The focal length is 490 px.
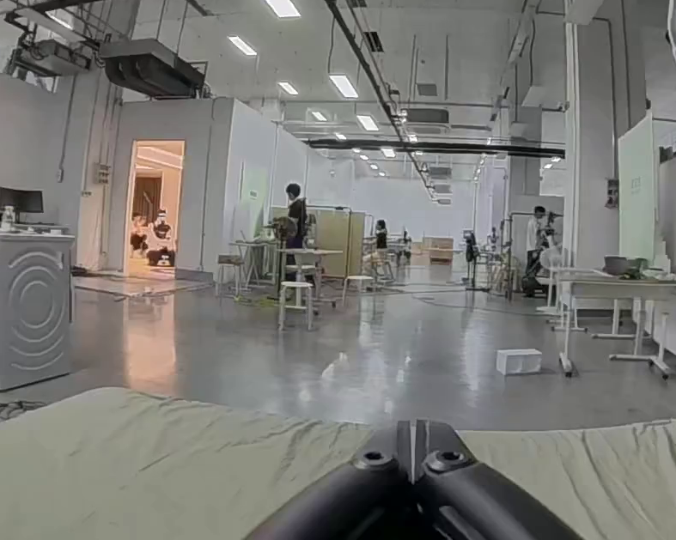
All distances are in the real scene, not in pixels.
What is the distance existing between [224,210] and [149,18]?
3.439 meters

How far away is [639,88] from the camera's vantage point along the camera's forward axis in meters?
5.184

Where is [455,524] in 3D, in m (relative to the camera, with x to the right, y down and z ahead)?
(0.020, 0.047, 0.081)

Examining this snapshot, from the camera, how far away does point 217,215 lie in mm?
7279

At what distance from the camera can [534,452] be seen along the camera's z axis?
3.407 feet

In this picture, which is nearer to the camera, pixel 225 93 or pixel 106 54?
pixel 106 54

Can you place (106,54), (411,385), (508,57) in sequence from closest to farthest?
1. (411,385)
2. (106,54)
3. (508,57)

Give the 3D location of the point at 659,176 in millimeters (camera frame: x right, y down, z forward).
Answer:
(2774, -767, 3565)

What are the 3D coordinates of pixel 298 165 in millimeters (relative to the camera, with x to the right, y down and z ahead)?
(-677, -1722, 7998)

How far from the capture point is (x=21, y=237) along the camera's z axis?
91.03 inches

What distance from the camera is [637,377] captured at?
3.052 meters

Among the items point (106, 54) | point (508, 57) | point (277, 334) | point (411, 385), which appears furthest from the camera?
point (508, 57)

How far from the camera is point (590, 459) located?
96.4 centimetres

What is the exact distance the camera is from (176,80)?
696.6 centimetres

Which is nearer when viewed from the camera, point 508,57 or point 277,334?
point 277,334

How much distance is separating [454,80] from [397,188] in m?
2.252

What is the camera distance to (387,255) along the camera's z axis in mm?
7310

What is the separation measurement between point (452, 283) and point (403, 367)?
382.9 cm

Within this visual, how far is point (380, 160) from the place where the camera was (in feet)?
25.189

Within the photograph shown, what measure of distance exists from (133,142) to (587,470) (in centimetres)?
802.9

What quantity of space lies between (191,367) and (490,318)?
3.620 meters

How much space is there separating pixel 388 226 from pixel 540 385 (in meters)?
4.820

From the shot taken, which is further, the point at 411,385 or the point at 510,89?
the point at 510,89
